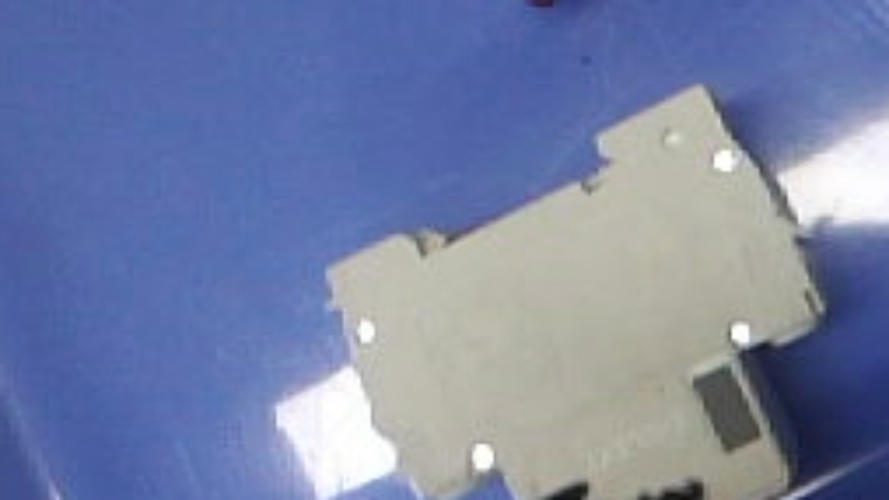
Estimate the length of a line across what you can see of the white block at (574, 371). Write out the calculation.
Actual size ≈ 7.7 cm
Opposite edges: (398, 460), (808, 255)
Size in the image = √((808 - 398)² + (460 - 255)²) = 458 px
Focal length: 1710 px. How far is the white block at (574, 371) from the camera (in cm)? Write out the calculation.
Distance = focal length × actual size / size in the image = 1710 × 7.7 / 458 = 28.7 cm
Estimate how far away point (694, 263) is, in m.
0.282
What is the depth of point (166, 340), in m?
0.336
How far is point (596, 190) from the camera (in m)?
0.286
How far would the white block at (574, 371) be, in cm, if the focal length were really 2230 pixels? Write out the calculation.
Distance = focal length × actual size / size in the image = 2230 × 7.7 / 458 = 37.5 cm
